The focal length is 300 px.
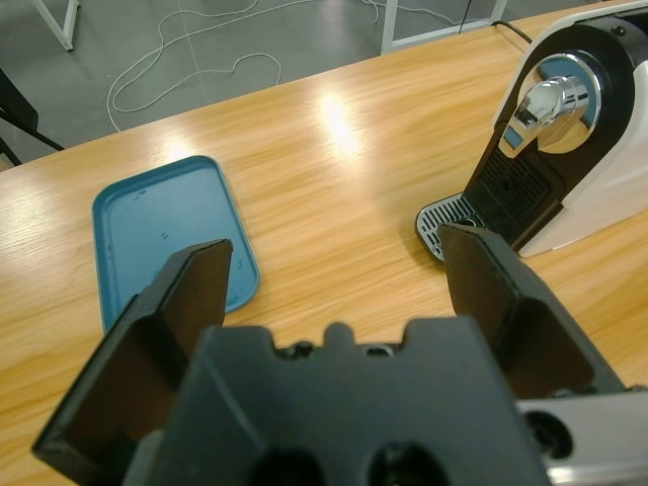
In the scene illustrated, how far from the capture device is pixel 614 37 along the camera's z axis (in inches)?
6.44

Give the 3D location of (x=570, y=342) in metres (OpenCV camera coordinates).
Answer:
(0.051, 0.017, 0.063)

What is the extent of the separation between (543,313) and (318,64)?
1.96 m

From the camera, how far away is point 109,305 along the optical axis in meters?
0.33

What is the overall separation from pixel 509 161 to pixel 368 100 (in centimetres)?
27.2

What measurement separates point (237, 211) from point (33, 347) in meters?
0.27

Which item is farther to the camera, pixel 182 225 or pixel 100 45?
pixel 100 45

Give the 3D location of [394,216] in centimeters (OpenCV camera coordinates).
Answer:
(7.9, -5.8, 37.3)

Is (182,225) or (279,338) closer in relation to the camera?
(279,338)

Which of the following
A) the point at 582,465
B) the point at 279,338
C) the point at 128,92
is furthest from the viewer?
the point at 128,92

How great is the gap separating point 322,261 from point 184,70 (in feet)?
6.41

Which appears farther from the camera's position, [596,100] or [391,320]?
[391,320]

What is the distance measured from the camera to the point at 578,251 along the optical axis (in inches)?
13.41

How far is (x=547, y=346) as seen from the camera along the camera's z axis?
0.231 feet

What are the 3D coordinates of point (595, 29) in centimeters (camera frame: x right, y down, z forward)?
(15.8, -13.9, 17.0)

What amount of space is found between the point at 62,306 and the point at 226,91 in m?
1.62

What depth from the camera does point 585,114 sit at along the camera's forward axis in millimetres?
190

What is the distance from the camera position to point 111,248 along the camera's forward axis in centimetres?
36.9

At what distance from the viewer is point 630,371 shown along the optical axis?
0.28m

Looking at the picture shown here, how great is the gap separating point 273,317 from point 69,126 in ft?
6.57

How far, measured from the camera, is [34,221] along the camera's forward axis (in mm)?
393

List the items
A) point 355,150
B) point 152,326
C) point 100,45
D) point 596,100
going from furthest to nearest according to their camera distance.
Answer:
point 100,45 → point 355,150 → point 596,100 → point 152,326

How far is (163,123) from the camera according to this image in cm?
46.4
